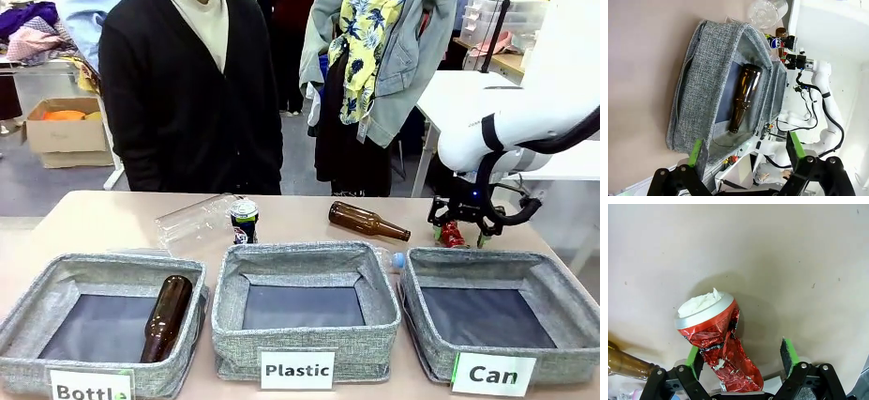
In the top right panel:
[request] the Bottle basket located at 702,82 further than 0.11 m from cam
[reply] yes
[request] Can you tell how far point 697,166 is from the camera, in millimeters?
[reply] The depth is 103 mm.
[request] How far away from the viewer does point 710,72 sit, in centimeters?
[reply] Approximately 18.3 cm.
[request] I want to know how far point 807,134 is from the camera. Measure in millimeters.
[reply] About 3133 mm from the camera.
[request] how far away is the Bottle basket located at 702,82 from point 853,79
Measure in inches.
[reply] About 155.5 in, straight-line.
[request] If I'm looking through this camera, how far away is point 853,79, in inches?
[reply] Its depth is about 112.1 in.
